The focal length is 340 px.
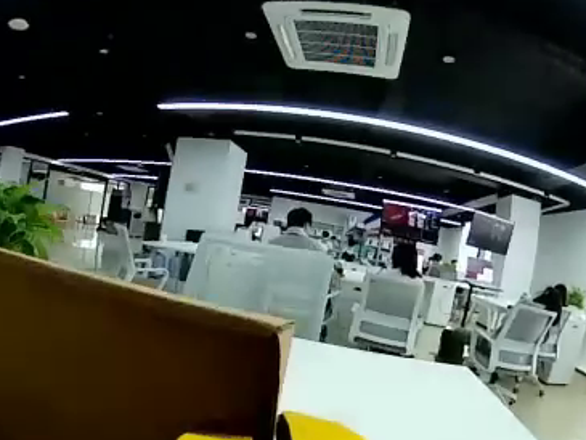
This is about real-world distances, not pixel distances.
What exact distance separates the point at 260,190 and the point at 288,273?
3.938 meters

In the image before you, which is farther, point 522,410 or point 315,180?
point 315,180

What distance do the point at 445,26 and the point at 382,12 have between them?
1.855ft

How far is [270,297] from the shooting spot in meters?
0.998

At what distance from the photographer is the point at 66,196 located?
4678 millimetres

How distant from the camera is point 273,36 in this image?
250.5 cm

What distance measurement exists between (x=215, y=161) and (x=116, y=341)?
4.781 meters

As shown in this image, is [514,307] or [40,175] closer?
[514,307]

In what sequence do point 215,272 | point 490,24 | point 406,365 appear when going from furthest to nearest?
point 490,24
point 215,272
point 406,365

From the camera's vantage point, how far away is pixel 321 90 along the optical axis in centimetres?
335.3

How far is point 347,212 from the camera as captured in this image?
4.682 m

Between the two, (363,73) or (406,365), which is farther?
(363,73)

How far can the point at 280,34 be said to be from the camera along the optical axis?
2257 mm

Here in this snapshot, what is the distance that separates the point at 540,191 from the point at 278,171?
14.282 feet

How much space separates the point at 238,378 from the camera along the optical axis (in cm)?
9.2

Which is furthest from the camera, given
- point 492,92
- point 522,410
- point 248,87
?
point 248,87

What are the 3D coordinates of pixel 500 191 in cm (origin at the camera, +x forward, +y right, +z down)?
(501.7, 355.3, -57.8)

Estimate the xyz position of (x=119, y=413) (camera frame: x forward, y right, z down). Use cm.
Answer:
(9.5, -6.2, 6.9)

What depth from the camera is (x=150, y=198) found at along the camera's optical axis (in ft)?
15.800

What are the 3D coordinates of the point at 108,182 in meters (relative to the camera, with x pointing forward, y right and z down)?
(4.677, -2.827, -0.656)

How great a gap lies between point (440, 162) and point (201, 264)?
14.712ft

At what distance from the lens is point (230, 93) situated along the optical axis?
3.618m

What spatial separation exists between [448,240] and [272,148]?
2958 mm
